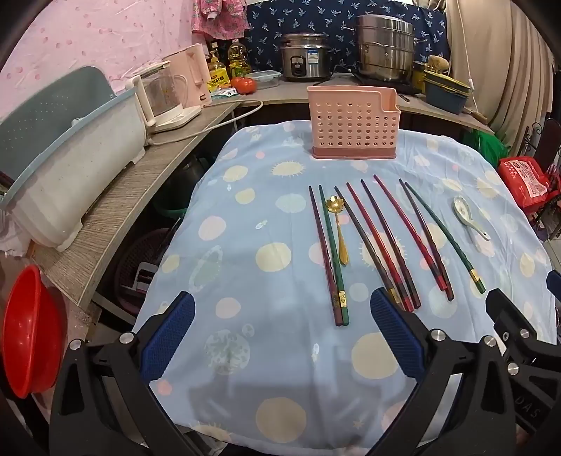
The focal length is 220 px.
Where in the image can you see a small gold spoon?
(339, 232)

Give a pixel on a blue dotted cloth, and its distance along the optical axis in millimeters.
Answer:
(245,210), 347 millimeters

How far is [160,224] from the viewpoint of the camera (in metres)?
0.666

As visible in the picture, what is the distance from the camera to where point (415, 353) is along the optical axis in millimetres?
60

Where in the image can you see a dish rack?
[70,168]

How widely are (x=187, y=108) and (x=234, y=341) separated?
2.320 feet

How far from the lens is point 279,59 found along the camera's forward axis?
1.026 meters

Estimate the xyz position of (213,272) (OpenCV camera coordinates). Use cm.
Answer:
(-9.1, 5.9, 27.4)

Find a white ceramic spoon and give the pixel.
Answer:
(468,218)

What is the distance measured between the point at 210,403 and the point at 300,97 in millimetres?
848

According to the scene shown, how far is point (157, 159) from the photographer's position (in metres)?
0.413

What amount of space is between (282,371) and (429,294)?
0.641ft

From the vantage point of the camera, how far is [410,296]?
0.218 meters

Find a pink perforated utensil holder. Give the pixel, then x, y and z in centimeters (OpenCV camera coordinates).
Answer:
[353,123], at (14.0, -20.1, 36.5)

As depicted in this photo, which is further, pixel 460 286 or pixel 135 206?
pixel 135 206

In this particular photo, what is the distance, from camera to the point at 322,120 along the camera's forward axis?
375mm

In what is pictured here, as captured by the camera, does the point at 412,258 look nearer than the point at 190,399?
No

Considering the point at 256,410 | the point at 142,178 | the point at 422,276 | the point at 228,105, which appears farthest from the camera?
the point at 228,105

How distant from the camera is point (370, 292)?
0.231 m

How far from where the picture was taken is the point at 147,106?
1.544ft

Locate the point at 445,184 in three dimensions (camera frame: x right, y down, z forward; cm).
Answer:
(32.2, -8.5, 32.7)

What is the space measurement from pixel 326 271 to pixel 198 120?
0.565m

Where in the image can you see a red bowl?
(28,330)
